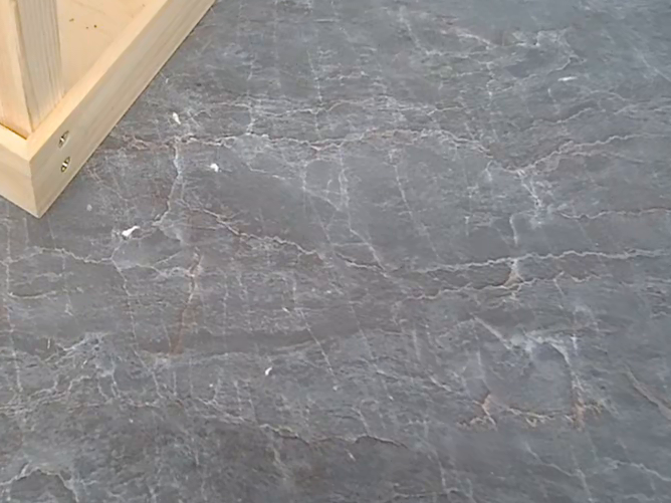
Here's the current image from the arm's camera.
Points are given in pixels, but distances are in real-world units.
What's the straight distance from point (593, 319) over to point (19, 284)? 22cm
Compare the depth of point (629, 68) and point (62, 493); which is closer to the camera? Point (62, 493)
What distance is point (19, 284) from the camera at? 24cm
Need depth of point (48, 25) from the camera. 22cm
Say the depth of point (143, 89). 30cm
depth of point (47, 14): 21cm
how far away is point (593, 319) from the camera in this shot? 30cm
